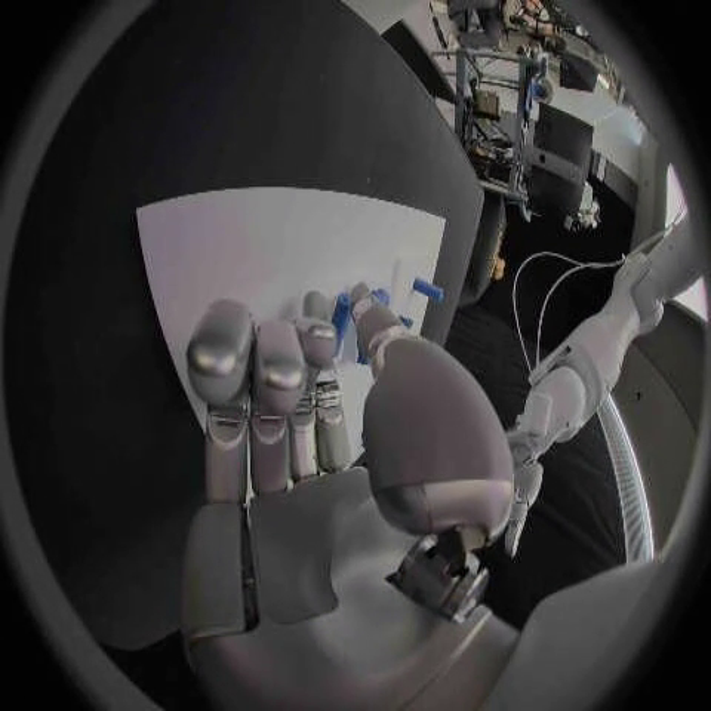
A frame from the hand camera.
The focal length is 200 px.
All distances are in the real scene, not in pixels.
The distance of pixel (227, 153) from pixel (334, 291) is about 11.4 centimetres.
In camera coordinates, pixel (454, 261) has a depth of 42.3 centimetres.
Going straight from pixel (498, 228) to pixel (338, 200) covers 144.5 centimetres.
